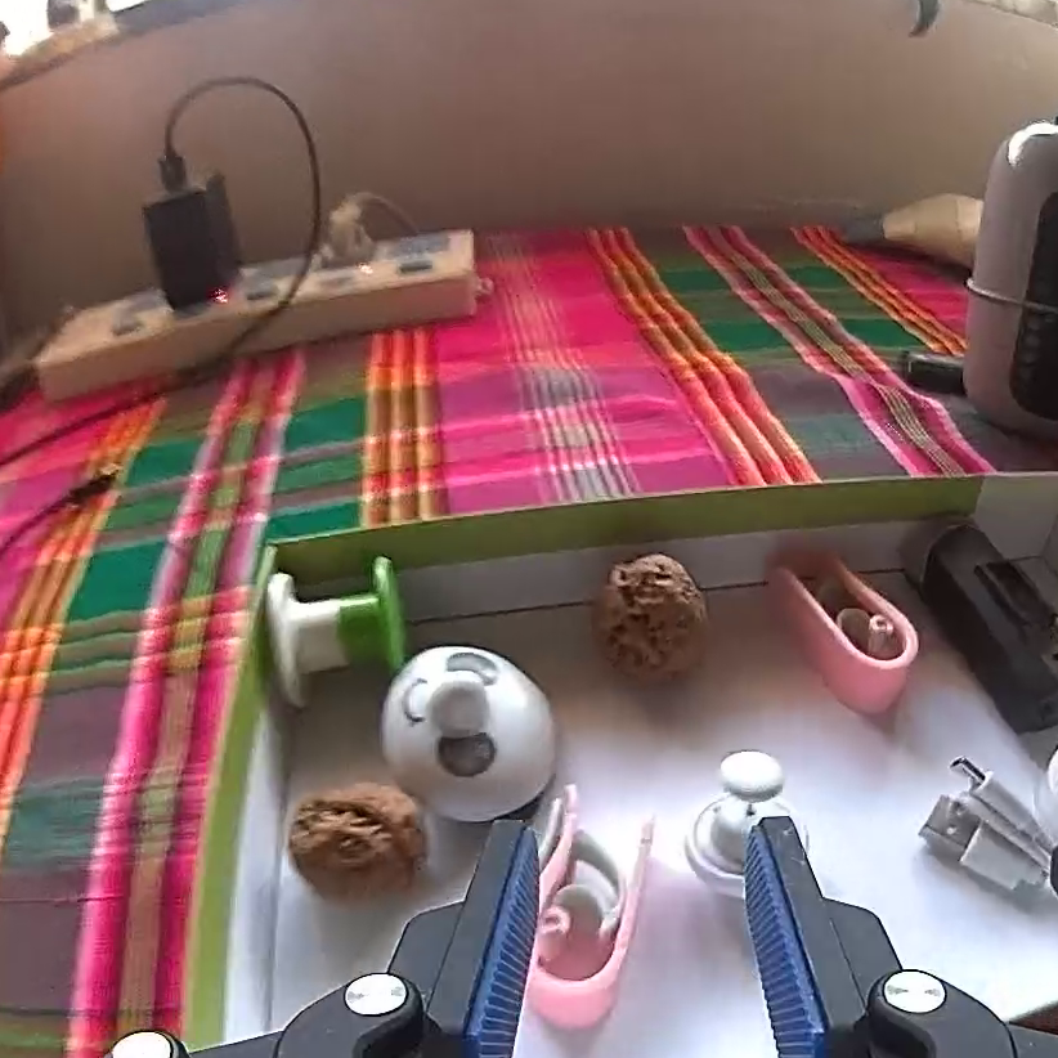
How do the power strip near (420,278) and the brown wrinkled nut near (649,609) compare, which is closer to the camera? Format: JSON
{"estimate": "brown wrinkled nut"}
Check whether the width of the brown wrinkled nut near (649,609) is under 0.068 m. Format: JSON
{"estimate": true}
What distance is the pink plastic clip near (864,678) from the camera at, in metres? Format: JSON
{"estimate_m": 0.190}
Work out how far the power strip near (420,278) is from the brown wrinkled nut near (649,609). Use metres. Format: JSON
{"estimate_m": 0.261}
